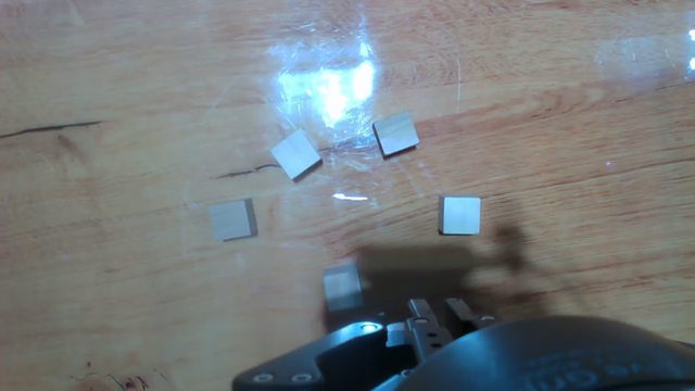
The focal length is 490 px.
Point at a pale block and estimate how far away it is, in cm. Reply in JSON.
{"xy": [459, 206], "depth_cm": 39.9}
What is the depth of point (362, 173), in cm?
42.5
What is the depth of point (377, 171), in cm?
42.5
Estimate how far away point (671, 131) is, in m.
0.428
